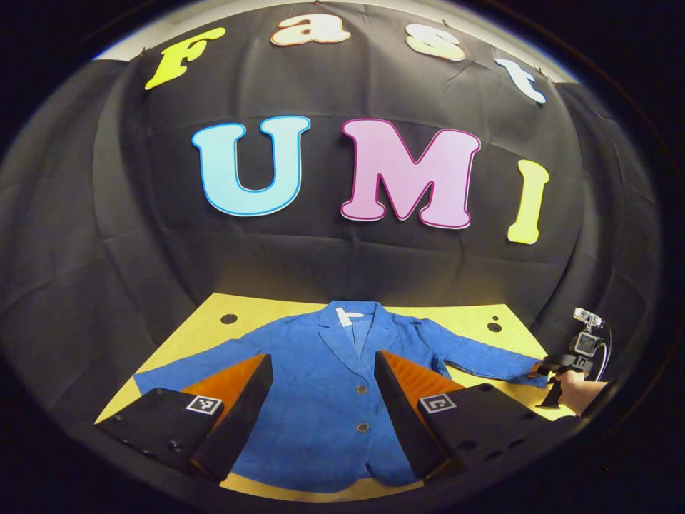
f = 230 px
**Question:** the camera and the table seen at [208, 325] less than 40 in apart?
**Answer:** yes

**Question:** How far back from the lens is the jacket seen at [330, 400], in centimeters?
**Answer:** 35.9 cm

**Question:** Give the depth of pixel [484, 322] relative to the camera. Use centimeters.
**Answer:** 62.8 cm

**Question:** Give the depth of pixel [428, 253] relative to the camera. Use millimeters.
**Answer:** 634 mm

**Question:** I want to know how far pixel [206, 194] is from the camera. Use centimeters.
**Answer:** 54.7 cm

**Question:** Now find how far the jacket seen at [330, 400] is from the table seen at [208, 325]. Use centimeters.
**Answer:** 43.5 cm

